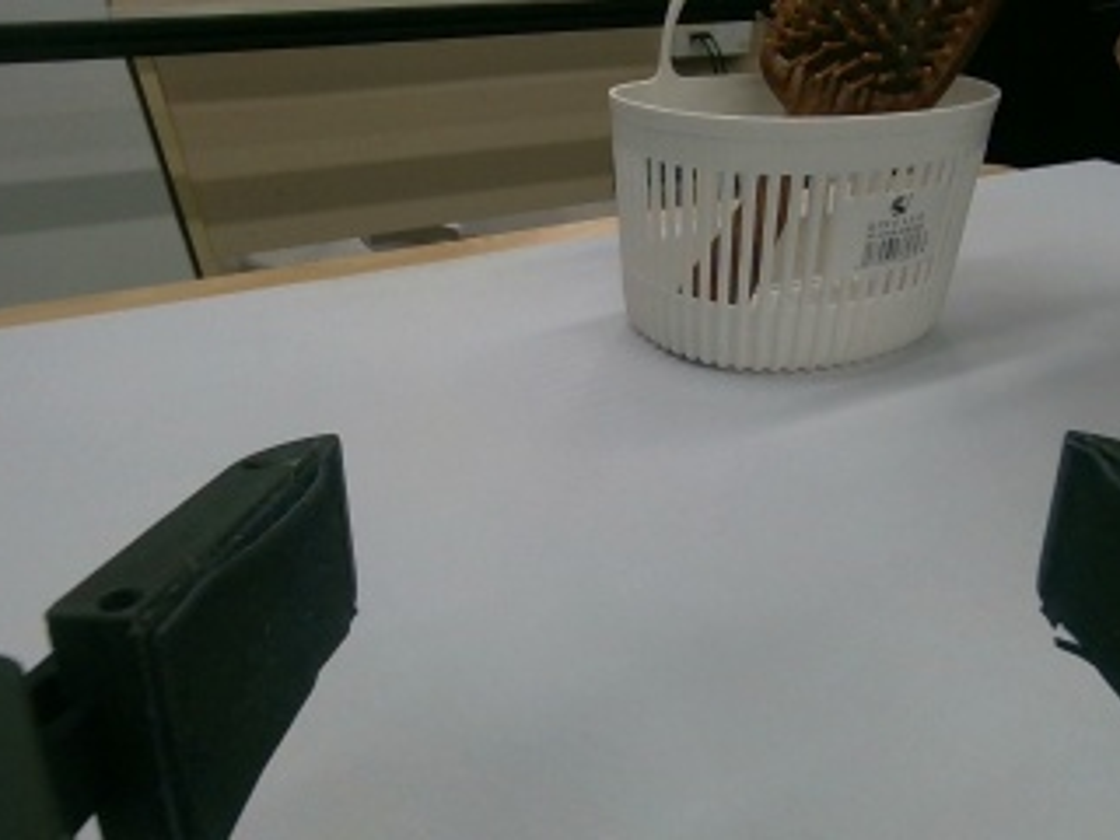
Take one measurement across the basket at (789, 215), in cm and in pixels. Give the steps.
Physical span ≈ 14.0 cm
Opposite edges: (617, 162), (952, 251)
Apparent span = √((952 − 617)² + (251 − 162)²) = 347 px
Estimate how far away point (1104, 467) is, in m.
0.081
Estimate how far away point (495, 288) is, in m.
0.404
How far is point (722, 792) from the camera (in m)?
0.158
